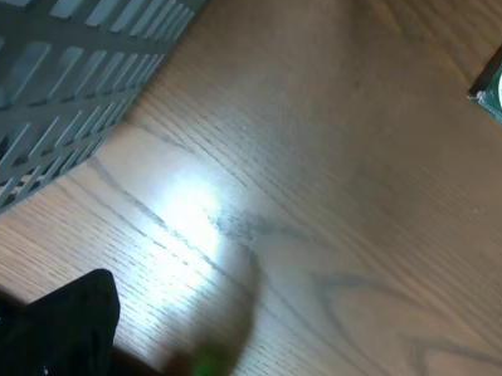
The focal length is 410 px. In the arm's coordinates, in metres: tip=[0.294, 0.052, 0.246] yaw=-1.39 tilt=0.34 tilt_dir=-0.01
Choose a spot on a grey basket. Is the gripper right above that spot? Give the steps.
Grey basket: at (35, 63)
Going straight down, the gripper lands at: (289, 153)
Offset right in the picture ≈ -0.092 m
Offset up in the picture ≈ 0.058 m
Picture right, in the arm's axes = (cos(yaw), sin(yaw)) = (cos(-1.39), sin(-1.39)) = (0.180, -0.984)
Picture up, in the arm's axes = (-sin(yaw), cos(yaw)) = (0.984, 0.180)
Move = offset right × picture right + offset up × picture up = -0.092 × (0.180, -0.984) + 0.058 × (0.984, 0.180) = (0.041, 0.101) m
New position = tip + move = (0.294, 0.052) + (0.041, 0.101) = (0.335, 0.153) m
Length of the move = √(0.041² + 0.101²) = 0.109 m
Lined up (within 0.02 m)? 0.109 ≥ 0.02, so no
